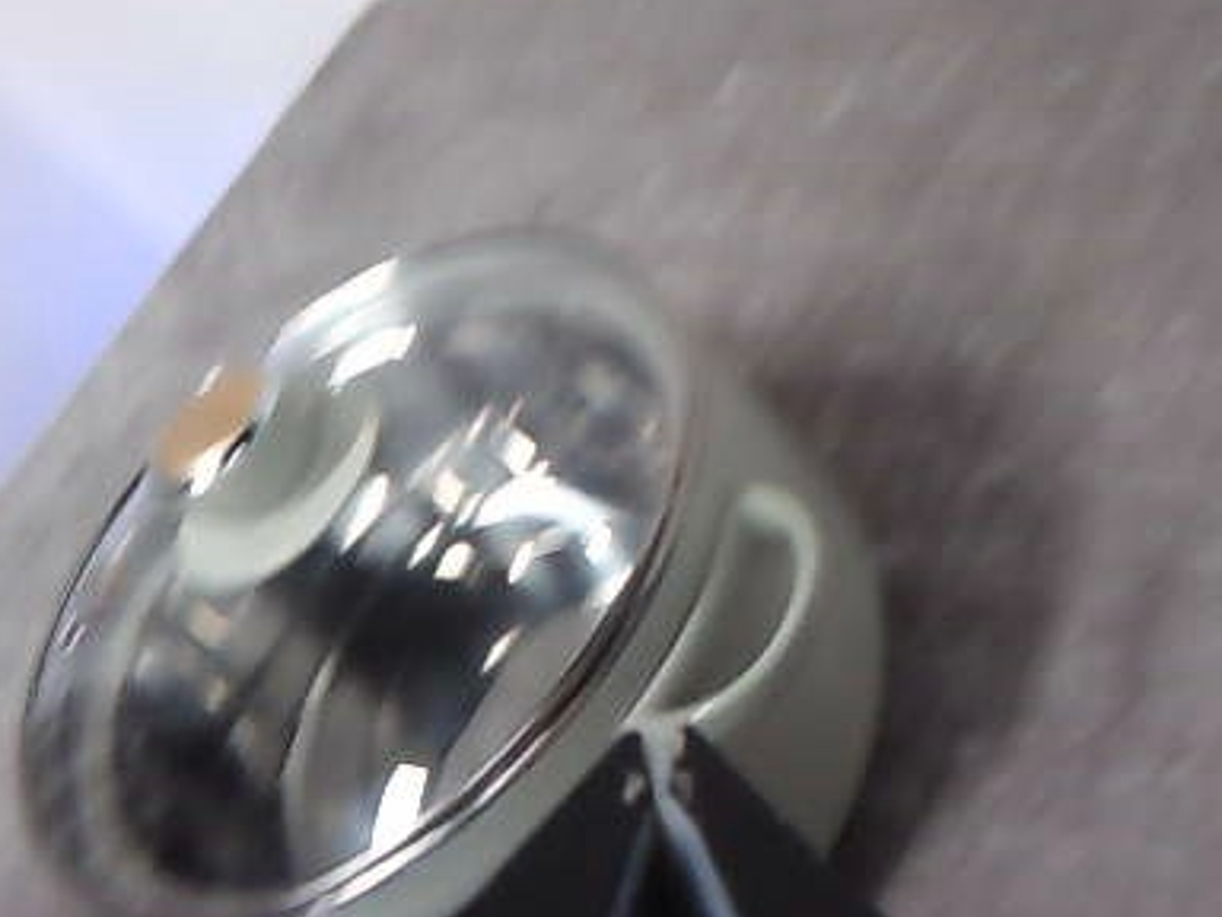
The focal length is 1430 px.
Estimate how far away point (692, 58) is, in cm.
76.2
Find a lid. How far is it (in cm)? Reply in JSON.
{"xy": [370, 558], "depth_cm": 49.8}
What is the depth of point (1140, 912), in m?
0.375
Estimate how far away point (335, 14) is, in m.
1.149
